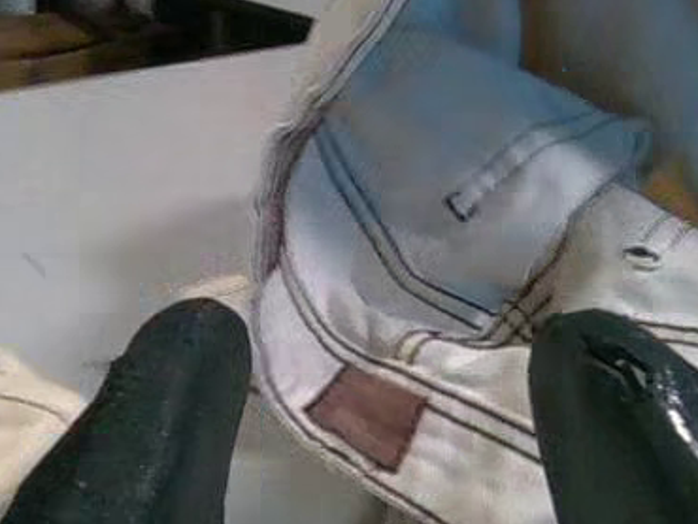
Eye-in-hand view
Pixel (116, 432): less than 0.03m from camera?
no
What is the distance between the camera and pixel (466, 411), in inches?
Roughly 8.2in from the viewpoint.
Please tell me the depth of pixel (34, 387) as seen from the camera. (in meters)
0.263m, roughly.
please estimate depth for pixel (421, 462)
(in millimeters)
Looks like 212mm.
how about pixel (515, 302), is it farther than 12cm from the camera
yes
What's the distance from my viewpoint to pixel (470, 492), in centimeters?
That's 20.5cm.
